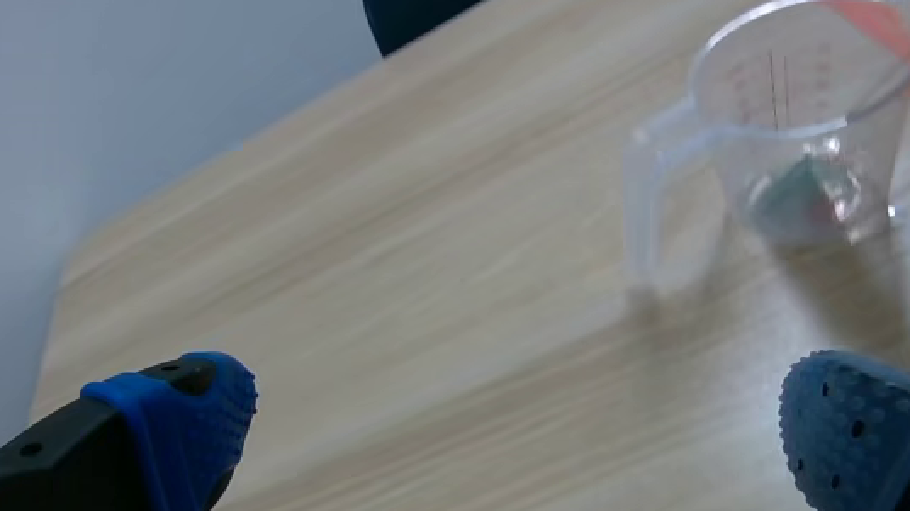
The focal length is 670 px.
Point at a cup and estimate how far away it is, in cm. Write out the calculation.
Location: (793, 104)
Edge pixels: (754, 9), (798, 244)
Span in the image = sqrt((798 - 754)**2 + (244 - 9)**2) = 239 px
Actual span ~ 11.3 cm
Distance from the camera = focal length * actual span / span in the image = 670 * 11.3 / 239 = 31.7 cm
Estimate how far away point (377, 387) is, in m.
0.40
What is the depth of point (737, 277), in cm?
33.7
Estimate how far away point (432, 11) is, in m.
0.61
